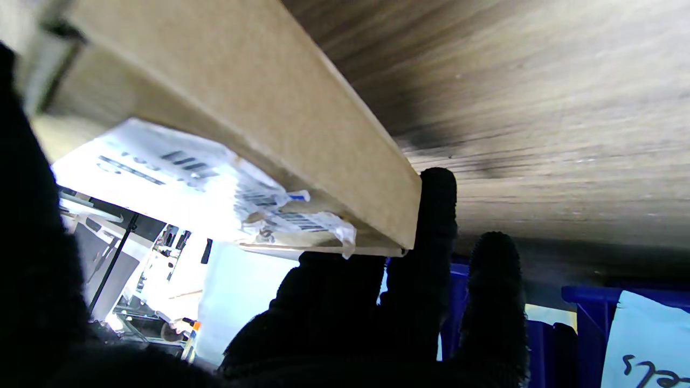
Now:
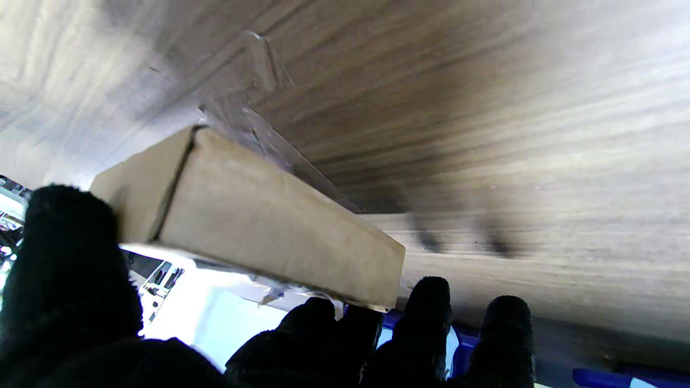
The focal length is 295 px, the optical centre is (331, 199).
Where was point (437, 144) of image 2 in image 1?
[382, 21]
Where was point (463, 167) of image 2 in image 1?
[421, 53]
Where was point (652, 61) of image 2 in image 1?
out of view
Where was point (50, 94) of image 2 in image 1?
out of view
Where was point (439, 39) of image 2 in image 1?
out of view
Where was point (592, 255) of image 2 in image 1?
[581, 157]
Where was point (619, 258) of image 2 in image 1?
[613, 156]
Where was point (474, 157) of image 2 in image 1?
[431, 34]
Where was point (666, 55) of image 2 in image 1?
out of view
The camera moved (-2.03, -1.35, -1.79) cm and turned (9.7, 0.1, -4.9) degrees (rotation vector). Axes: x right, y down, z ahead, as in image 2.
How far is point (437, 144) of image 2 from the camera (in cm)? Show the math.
Same point in image 1: (382, 21)
Lens distortion: small
Without the rotation = (382, 21) rotated by (-9.7, -0.1, 4.9) degrees = (389, 88)
Shift in y = 88 - 144 = -56 px
Pixels from centre = 88 - 199 = -111 px
Depth = (focal length * move down - pixels from centre * move ahead) / shift = (295 * (-1.35) - (-111) * (-1.79)) / (-56) = (-398.25 - 198.69) / (-56) = -596.94 / (-56) = 10.7 cm
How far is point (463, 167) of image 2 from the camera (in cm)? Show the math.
Same point in image 1: (421, 53)
Lens distortion: small
Without the rotation = (421, 53) rotated by (-9.7, -0.1, 4.9) degrees = (424, 118)
Shift in y = 118 - 167 = -49 px
Pixels from centre = 118 - 199 = -81 px
Depth = (focal length * move down - pixels from centre * move ahead) / shift = (295 * (-1.35) - (-81) * (-1.79)) / (-49) = (-398.25 - 144.99) / (-49) = -543.24 / (-49) = 11.1 cm
